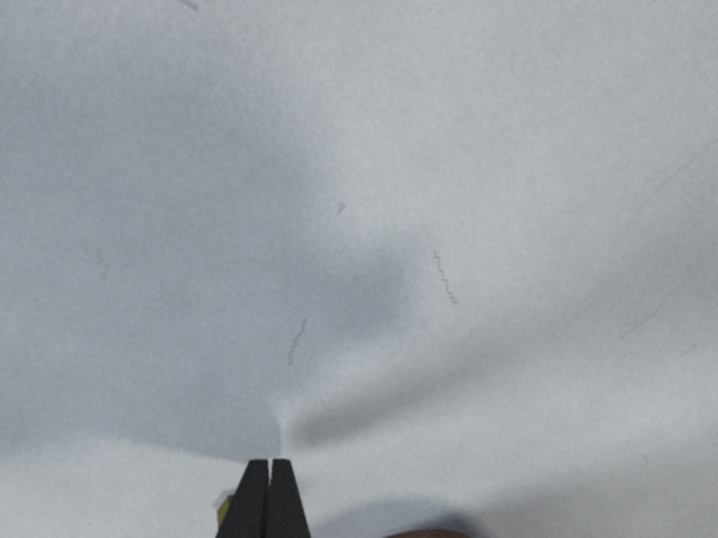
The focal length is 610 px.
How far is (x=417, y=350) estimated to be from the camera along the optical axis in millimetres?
119

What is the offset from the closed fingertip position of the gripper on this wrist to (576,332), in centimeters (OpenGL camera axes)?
(6.2, 2.8, -0.6)

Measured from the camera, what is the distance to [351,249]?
10.1cm

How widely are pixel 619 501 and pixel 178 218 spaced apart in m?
0.151

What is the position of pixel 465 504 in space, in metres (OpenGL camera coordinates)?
(0.027, -0.060, -0.156)

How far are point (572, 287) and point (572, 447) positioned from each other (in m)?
0.054

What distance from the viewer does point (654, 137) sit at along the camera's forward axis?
0.103 meters

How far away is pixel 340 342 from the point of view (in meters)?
0.113

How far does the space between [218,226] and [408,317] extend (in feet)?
0.132

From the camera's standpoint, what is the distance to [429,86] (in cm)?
8.8

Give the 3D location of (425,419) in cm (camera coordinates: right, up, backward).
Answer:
(1.4, -3.3, -13.2)

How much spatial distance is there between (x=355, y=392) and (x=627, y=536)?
121 millimetres

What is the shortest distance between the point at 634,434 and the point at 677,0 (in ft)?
0.351

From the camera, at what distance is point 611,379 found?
0.459ft

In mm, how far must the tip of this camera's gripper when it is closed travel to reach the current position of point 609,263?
78

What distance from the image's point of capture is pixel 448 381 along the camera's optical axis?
0.127 metres

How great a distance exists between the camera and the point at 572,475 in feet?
0.527

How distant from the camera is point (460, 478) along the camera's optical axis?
149mm

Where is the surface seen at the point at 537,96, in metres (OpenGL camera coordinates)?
(0.027, 0.026, -0.093)
